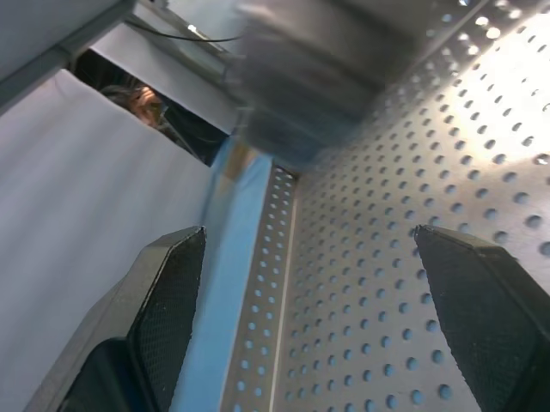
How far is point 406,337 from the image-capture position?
0.180m

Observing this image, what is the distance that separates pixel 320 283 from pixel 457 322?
192 millimetres

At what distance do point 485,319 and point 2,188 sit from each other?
27.51 inches

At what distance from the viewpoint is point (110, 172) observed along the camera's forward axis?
706 mm

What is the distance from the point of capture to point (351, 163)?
31.6cm

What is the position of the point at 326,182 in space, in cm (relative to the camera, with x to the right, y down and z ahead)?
(5.2, -2.8, 34.4)

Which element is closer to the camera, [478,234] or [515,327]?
[515,327]

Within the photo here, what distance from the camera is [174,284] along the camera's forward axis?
0.254 ft

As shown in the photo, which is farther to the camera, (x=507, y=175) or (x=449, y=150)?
(x=449, y=150)

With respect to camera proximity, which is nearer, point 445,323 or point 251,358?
point 445,323

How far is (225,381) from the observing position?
0.238 metres

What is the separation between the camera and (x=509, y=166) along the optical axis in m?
0.174

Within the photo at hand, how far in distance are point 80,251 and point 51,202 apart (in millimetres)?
104

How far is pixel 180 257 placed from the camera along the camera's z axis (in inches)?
3.20

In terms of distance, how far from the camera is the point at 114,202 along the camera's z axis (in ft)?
2.233

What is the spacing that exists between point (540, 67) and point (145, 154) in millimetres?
752

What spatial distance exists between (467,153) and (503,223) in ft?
0.190

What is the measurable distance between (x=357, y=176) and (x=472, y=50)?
0.126 m

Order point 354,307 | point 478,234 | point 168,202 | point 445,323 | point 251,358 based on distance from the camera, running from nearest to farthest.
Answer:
point 445,323
point 478,234
point 354,307
point 251,358
point 168,202

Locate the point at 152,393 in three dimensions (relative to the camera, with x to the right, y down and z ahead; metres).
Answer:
(-0.024, 0.036, 0.066)

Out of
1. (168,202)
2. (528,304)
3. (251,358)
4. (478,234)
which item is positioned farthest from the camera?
(168,202)

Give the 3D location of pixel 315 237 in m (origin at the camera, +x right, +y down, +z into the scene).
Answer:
(0.038, 0.026, 0.310)

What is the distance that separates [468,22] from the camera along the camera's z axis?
0.261 meters
